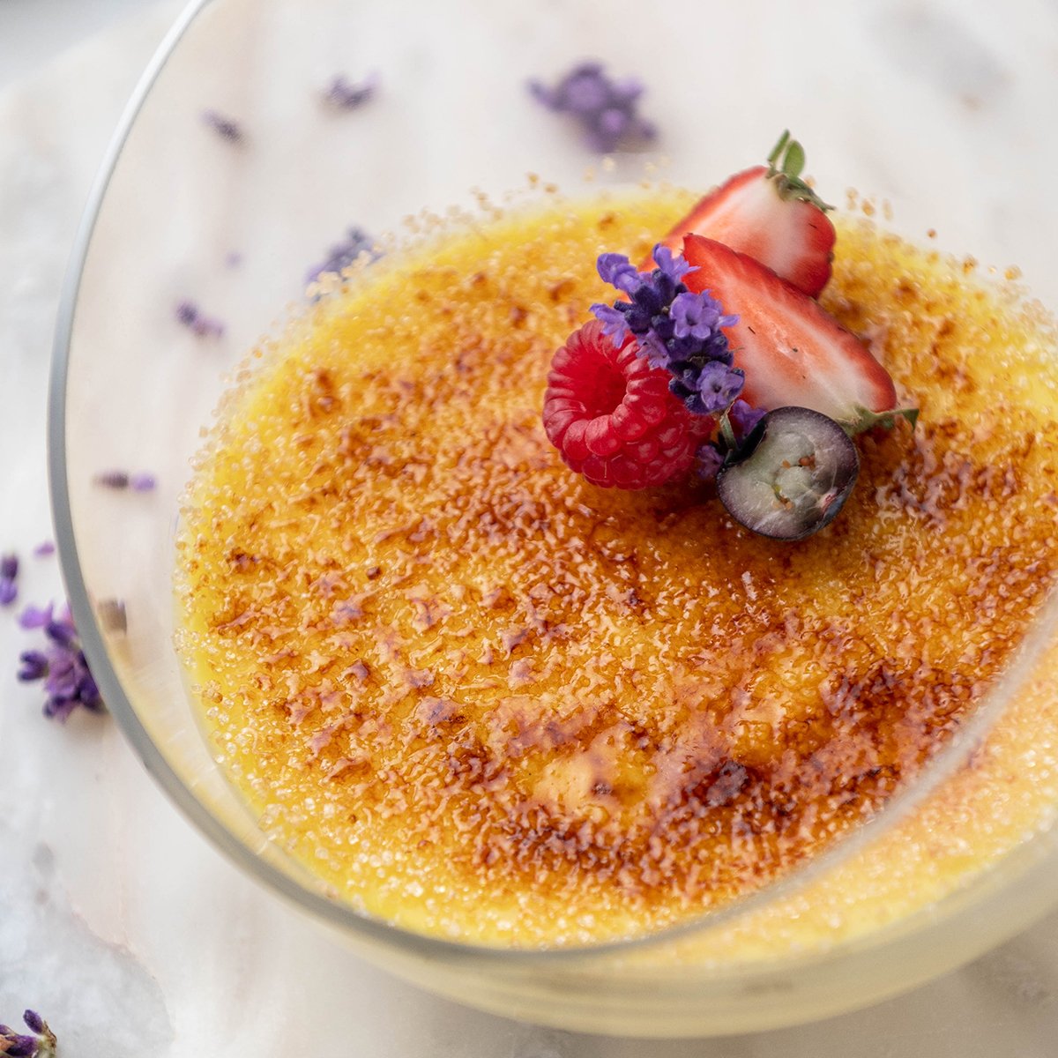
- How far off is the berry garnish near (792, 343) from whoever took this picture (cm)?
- It's 21.7 centimeters away.
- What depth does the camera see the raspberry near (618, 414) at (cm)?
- It's roughly 20.5 centimeters from the lens.
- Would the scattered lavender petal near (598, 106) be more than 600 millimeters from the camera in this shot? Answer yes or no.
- no
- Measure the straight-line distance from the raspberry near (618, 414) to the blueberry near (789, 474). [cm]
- Roughly 2.0 centimeters.
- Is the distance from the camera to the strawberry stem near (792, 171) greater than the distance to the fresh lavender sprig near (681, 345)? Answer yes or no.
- yes
